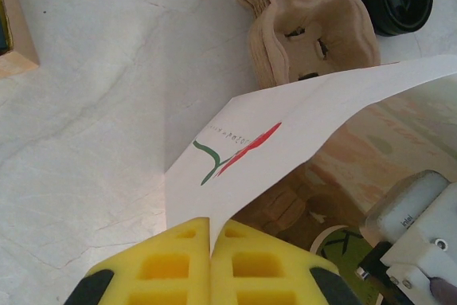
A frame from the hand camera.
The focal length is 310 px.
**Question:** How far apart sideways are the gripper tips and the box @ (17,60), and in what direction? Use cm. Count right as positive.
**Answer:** -17

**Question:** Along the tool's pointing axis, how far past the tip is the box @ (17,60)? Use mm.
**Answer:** 202

